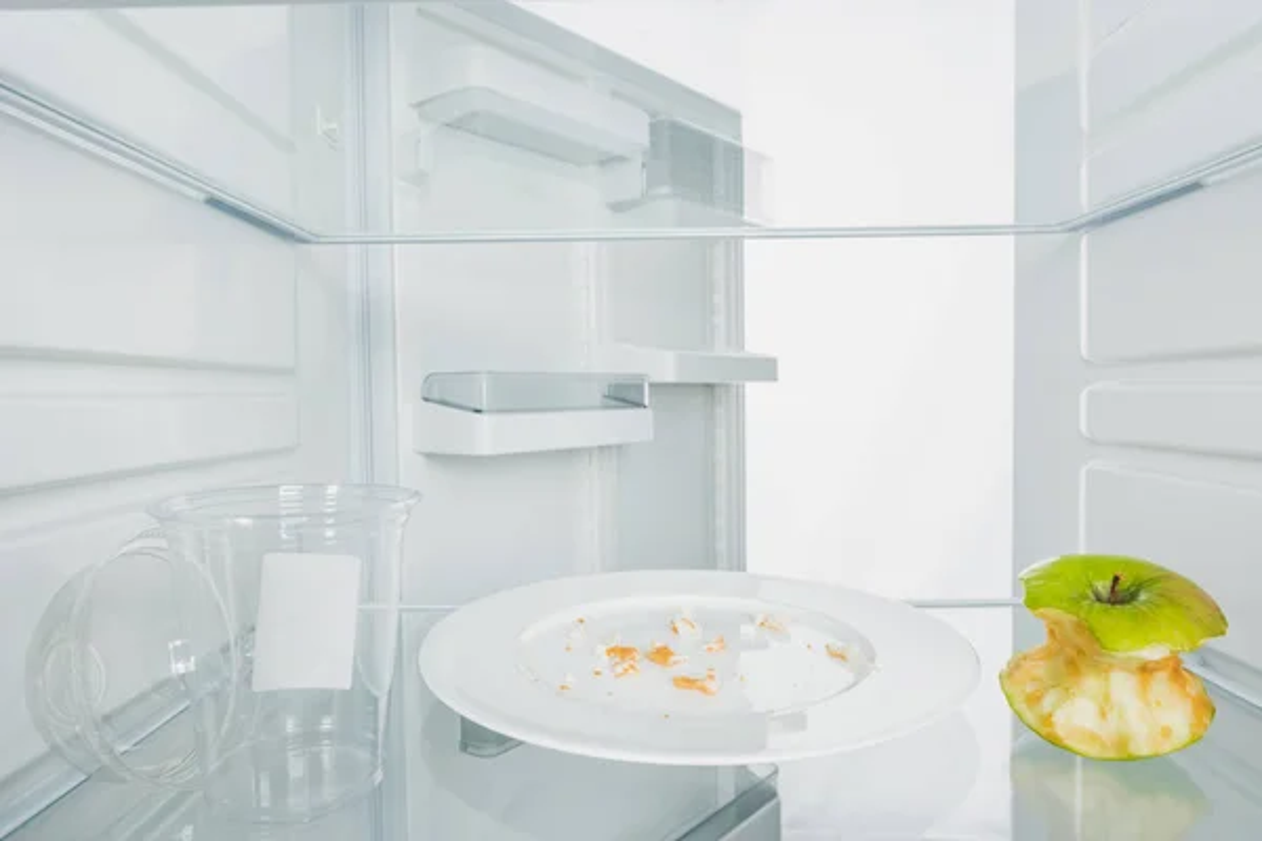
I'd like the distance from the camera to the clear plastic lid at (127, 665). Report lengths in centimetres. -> Approximately 48.6 centimeters.
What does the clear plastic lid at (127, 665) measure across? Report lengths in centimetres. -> roughly 9.6 centimeters
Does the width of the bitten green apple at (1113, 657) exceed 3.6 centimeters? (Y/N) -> Y.
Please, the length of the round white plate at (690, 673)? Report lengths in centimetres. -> Roughly 25.0 centimeters.
